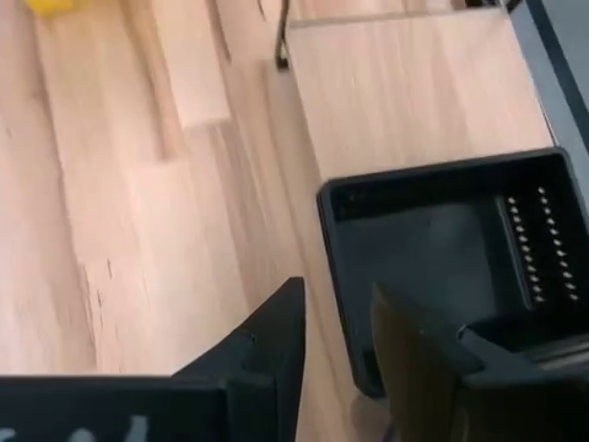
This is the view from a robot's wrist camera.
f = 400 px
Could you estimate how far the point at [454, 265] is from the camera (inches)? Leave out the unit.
11.8

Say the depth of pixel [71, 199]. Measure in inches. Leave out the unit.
12.0

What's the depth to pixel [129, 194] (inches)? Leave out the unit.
12.3

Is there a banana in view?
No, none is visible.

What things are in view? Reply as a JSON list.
["black tray", "wooden surface", "wooden board", "dark gripper jaws", "yellow object at the edge"]

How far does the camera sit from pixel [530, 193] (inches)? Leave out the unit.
10.6

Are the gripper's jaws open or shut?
The gripper's jaws are open.

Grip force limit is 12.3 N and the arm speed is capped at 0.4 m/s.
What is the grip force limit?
12.3 N

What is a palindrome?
A palindrome is a word or phrase that reads the same forwards and backwards.

